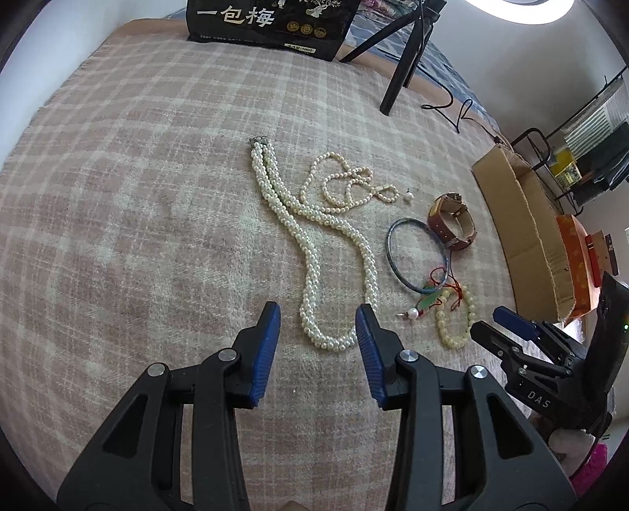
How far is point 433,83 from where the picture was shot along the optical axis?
449 millimetres

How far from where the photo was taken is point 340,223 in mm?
177

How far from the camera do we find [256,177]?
0.172m

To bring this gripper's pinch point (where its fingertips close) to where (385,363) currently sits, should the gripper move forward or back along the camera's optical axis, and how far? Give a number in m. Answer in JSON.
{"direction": "back", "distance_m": 0.059}

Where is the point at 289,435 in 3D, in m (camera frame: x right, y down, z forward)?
(-0.017, 0.116, 0.117)

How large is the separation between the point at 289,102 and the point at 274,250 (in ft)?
0.529

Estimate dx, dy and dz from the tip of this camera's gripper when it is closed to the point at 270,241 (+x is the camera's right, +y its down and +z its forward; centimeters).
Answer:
(-3.0, -3.9, 2.7)

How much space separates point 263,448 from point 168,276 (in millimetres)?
122

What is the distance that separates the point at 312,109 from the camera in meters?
0.222

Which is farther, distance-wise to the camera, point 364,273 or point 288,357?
point 364,273

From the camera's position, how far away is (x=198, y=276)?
0.134 m

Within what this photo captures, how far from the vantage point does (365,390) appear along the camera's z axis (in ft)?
0.466

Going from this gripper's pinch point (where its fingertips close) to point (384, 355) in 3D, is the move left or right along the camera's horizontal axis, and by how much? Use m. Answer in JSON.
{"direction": "right", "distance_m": 0.024}

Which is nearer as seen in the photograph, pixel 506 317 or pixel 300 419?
pixel 300 419

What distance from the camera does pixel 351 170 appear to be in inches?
8.03

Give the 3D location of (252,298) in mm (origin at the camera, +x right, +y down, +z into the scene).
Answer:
(-38, 31, 142)

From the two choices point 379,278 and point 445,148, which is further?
point 445,148

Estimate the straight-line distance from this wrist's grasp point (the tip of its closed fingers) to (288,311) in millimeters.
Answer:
23

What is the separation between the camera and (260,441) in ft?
0.362

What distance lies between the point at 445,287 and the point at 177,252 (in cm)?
21.3

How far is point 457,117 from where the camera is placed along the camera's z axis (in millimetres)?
363

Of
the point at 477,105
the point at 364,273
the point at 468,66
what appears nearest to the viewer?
the point at 364,273

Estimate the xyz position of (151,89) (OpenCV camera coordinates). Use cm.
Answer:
(-17.2, -16.7, 16.7)

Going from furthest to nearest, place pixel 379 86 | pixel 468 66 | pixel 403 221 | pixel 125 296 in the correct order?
pixel 468 66, pixel 379 86, pixel 403 221, pixel 125 296

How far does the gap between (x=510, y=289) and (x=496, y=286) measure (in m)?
0.042

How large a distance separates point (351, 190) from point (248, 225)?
0.092m

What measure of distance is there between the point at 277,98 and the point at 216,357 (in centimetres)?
23.7
